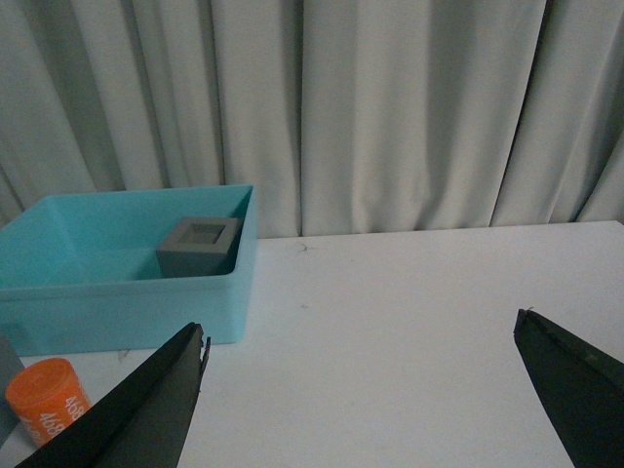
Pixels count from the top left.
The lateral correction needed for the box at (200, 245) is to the left.
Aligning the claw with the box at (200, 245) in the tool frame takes 15 centimeters left and 18 centimeters down.
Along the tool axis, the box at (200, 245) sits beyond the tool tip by 33 centimeters.
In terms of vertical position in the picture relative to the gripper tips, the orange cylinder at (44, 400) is further down.
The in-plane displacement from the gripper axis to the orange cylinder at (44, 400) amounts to 22 centimeters left and 19 centimeters down.
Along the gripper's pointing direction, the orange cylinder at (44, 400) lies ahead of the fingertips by 12 centimeters.
